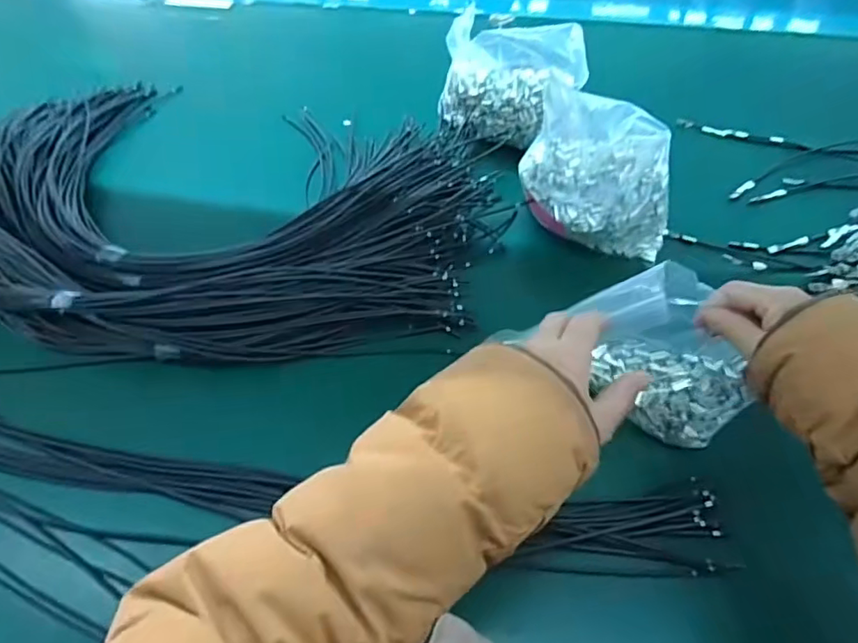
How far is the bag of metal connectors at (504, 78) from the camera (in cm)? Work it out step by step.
Opposite edges: (445, 77), (588, 77)
Real size: about 19.5 cm
Size in the image = 588 - 445 = 143 px
Focal length: about 560 px
Distance from the camera = focal length * real size / size in the image = 560 * 19.5 / 143 = 76.4 cm
